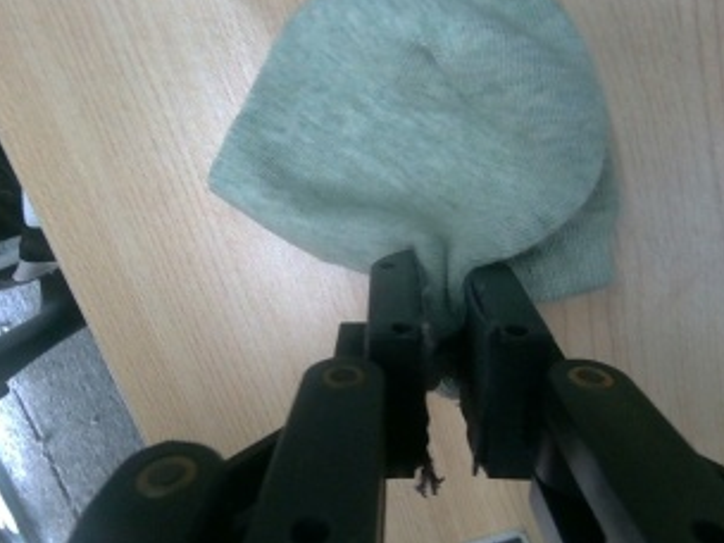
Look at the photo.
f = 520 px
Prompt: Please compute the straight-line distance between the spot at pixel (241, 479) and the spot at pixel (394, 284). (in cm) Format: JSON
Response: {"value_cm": 4.0}

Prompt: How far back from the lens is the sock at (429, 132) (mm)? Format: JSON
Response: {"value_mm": 92}

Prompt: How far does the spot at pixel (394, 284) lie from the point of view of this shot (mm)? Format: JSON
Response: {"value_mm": 89}

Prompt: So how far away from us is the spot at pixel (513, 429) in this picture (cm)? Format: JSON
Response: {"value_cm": 7.8}

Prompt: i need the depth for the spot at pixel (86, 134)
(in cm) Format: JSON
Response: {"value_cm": 13.9}

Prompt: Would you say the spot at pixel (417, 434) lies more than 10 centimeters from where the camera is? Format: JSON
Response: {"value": false}

